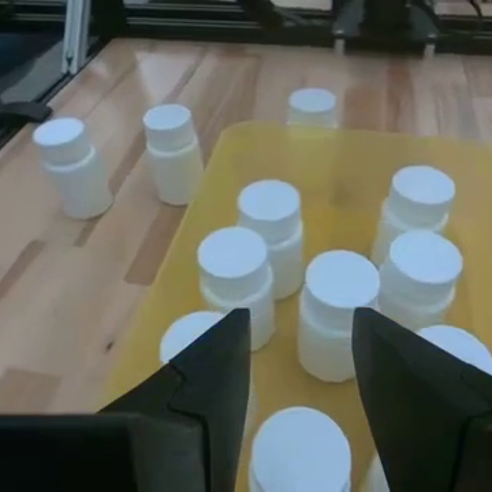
I'm about to grab the white bottle at column 74, row 166. How wide is it?
1. 35 mm
2. 50 mm
=> 1
How long is it, the white bottle at column 74, row 166?
1. 140 mm
2. 77 mm
=> 2
